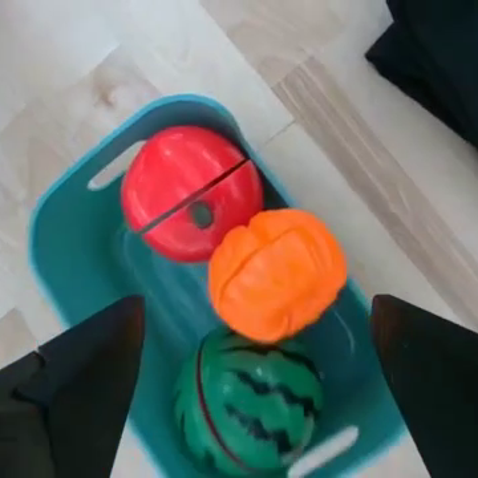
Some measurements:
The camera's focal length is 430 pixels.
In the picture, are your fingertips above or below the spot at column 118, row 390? Above.
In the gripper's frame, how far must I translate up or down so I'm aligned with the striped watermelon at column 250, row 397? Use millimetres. Down 53 mm.
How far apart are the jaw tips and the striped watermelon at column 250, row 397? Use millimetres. ~63 mm.
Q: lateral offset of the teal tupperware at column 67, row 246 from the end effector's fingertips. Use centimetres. Left 8 cm.
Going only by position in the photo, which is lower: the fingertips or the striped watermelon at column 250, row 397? The striped watermelon at column 250, row 397.
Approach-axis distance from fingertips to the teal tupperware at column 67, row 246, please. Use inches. ~3 in.
